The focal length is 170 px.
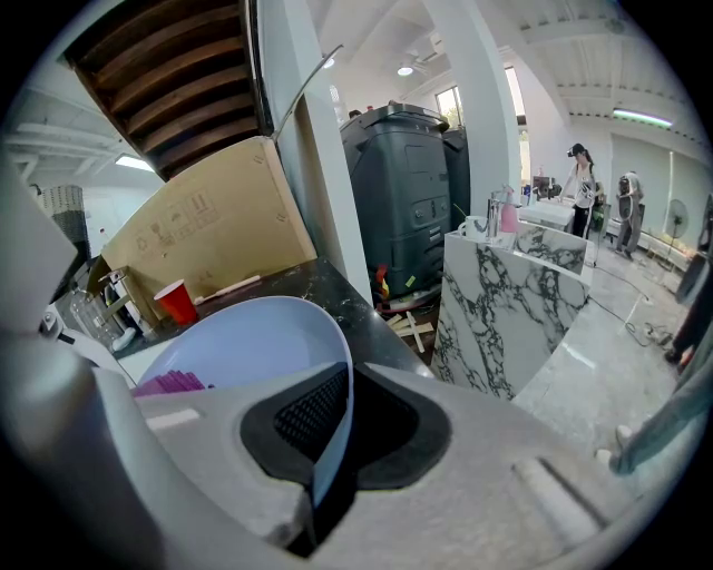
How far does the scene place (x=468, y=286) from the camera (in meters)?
0.522

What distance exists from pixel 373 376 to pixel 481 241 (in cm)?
56.7

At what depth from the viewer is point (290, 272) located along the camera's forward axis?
373 millimetres

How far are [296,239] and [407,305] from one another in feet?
2.307

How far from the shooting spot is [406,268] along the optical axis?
0.841 meters

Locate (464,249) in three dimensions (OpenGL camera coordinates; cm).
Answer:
(36.7, 10.8, -49.3)

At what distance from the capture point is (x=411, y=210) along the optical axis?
28.62 inches

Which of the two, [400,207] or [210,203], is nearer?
[210,203]

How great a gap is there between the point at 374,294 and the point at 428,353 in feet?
1.471

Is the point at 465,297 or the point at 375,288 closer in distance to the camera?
the point at 465,297

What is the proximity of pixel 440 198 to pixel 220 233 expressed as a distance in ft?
3.145

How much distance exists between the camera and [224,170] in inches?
9.23

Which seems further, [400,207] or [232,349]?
[400,207]

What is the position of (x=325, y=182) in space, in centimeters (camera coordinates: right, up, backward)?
(-9.4, 35.0, -53.2)

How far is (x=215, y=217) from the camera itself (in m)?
0.271

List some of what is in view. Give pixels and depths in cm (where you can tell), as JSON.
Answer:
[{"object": "cloth", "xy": [166, 383]}, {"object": "plate", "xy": [245, 346], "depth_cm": 17.7}]

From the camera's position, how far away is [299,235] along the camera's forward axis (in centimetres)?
37.5

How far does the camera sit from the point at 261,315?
0.187 m
